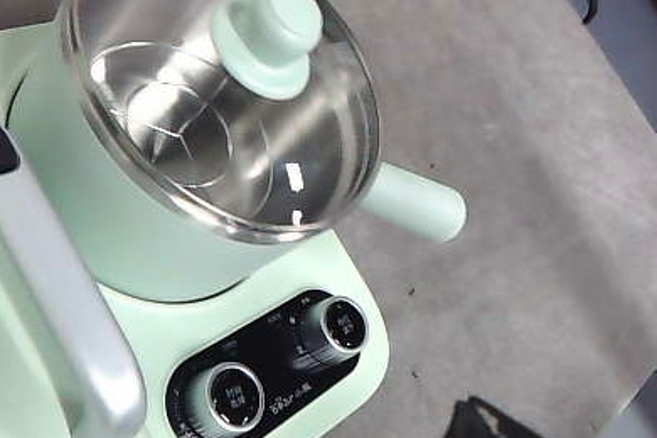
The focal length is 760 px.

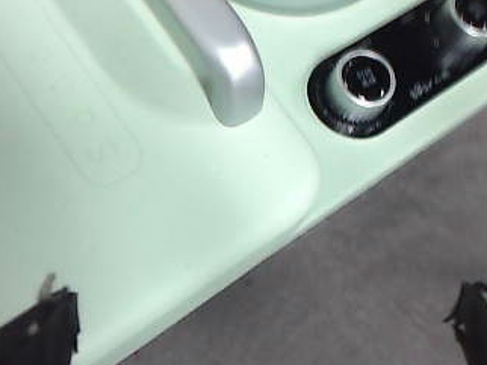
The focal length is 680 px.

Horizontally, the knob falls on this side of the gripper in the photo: right
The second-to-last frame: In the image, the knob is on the left.
